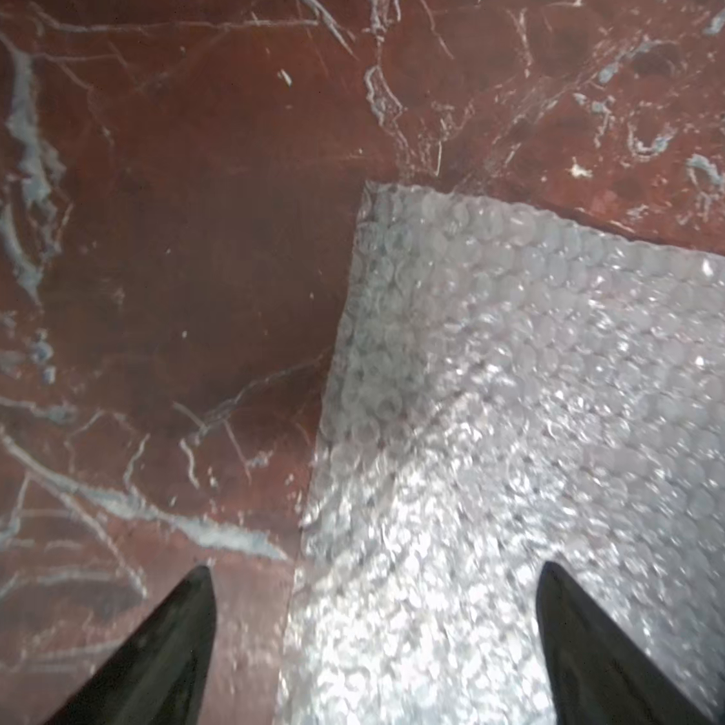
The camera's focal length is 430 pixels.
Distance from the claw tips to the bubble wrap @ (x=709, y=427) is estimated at 0.139m.
